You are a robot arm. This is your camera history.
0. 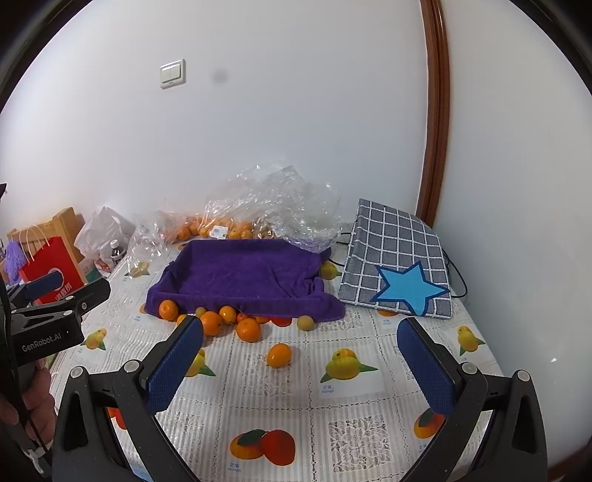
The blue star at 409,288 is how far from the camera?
42.2 cm.

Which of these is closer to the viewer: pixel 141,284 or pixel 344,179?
Pixel 141,284.

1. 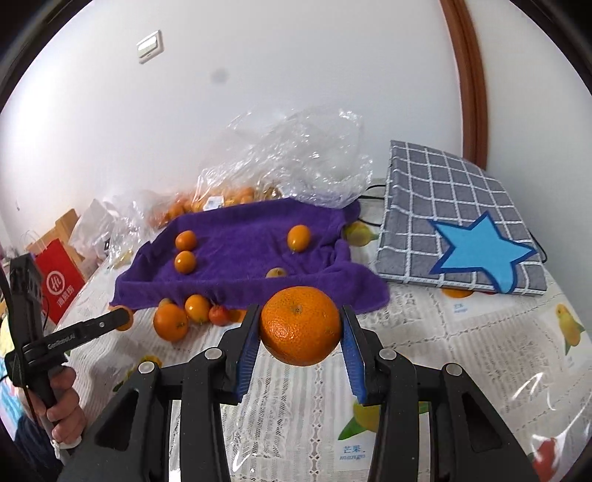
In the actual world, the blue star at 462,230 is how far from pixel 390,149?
22.3 cm.

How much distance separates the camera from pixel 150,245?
33.5 cm.

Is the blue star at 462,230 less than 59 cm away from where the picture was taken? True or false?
True.

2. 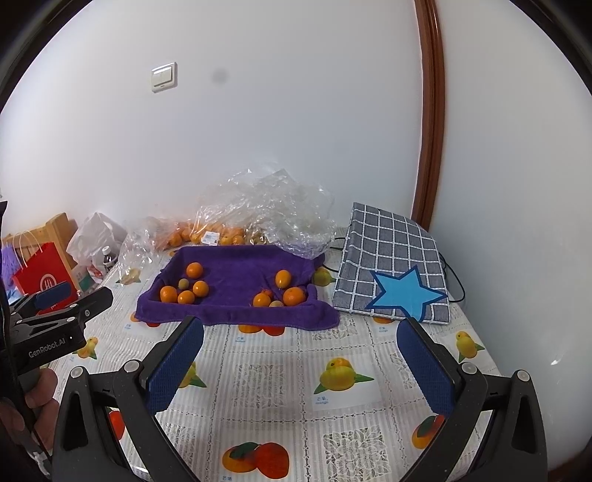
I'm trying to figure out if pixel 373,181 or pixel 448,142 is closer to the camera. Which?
Pixel 448,142.

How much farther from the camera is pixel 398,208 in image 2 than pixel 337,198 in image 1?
36.6 cm.

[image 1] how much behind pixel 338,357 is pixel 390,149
20.9 cm.

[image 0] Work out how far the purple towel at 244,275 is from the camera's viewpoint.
49.5 cm.

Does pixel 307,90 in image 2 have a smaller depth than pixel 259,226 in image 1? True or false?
False.

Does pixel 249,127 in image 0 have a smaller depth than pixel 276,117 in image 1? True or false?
False.

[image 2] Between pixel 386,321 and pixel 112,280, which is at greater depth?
Pixel 112,280.

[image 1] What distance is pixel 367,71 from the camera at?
38.4 cm.

